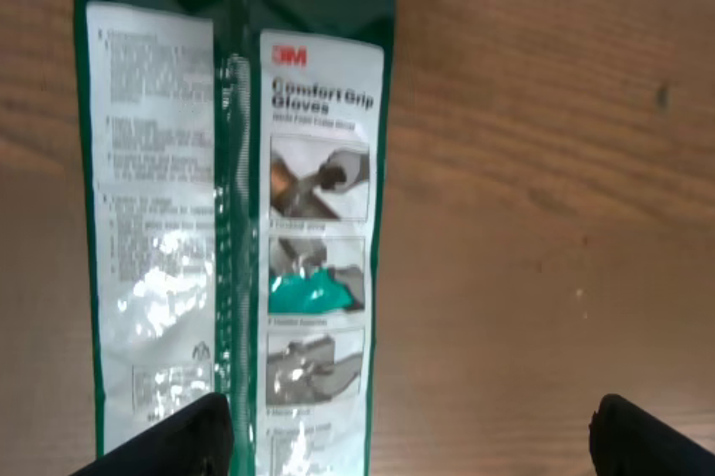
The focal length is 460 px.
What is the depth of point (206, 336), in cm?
22.2
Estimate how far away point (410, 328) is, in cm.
27.3
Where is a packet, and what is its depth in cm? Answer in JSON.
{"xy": [236, 85], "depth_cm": 20.7}
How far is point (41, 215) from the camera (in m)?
0.204
